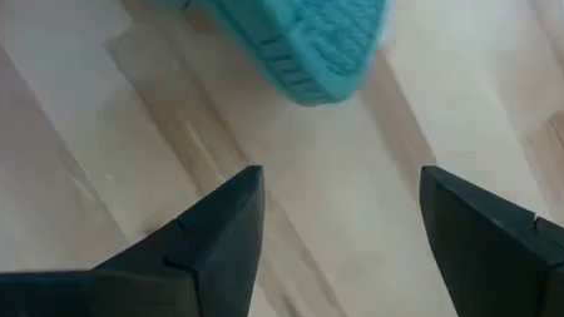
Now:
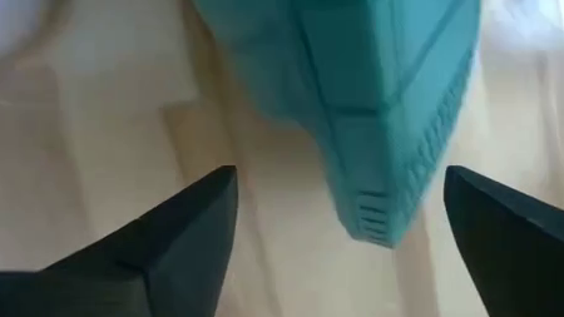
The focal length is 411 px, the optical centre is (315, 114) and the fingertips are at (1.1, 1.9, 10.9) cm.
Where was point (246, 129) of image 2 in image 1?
[181, 35]
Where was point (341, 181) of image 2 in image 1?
[252, 50]
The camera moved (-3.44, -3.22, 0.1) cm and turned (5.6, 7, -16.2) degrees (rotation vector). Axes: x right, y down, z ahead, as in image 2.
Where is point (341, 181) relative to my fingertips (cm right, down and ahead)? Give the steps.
In image 1: (252, 50)
Lens distortion: small
Corrected for the turn = (252, 50) rotated by (-5.6, -7, 16.2) degrees = (216, 67)
Shift in x = 216 - 341 = -125 px
Pixels from centre = 216 - 315 = -99 px
Depth = (focal length * move right - pixels from centre * move ahead) / shift = (411 * (-3.44) - (-99) * 0.1) / (-125) = (-1413.84 - (-9.9)) / (-125) = -1403.94 / (-125) = 11.2 cm
Right of the camera = (x - centre x) * depth / focal length = (341 - 315) * 11.2 / 411 = 0.7 cm
Down from the camera = (y - centre y) * depth / focal length = (181 - 114) * 11.2 / 411 = 1.8 cm
From the fingertips = (right, down, depth) - fingertips = (0.7, 1.8, 11.2) - (1.1, 1.9, 10.9) = (-0.4, -0.1, 0.3) cm
If I closed now, would that point be between the fingertips? yes
